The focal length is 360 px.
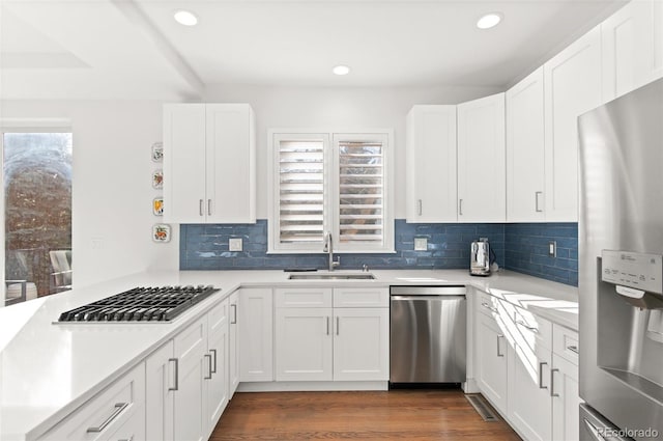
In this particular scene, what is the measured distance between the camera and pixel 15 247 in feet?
10.8

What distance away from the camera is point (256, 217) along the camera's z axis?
3.38 meters

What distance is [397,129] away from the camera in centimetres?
344

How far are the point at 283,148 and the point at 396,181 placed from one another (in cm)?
113

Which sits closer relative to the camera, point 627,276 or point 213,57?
point 627,276

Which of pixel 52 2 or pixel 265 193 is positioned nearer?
pixel 52 2

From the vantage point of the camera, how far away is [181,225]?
11.0 feet

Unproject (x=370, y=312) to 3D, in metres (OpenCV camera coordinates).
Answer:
(0.31, 0.72, 2.80)

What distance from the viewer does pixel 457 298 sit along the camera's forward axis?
278 cm

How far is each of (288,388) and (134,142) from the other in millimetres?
2607

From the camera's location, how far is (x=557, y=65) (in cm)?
216

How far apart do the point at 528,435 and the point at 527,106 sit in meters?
2.09

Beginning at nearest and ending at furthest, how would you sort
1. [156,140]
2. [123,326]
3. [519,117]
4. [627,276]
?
[627,276], [123,326], [519,117], [156,140]

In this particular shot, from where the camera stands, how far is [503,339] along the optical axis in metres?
2.31

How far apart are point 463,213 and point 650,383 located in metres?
2.15

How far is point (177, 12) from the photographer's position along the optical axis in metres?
2.19

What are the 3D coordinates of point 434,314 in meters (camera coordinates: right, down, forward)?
(0.80, 0.73, 2.77)

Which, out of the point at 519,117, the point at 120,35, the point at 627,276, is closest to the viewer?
the point at 627,276

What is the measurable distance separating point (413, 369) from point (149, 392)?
2035mm

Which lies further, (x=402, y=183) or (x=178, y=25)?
(x=402, y=183)

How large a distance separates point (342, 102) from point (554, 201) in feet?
6.70

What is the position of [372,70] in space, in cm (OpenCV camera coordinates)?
(35, -128, 303)

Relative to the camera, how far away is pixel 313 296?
281 cm
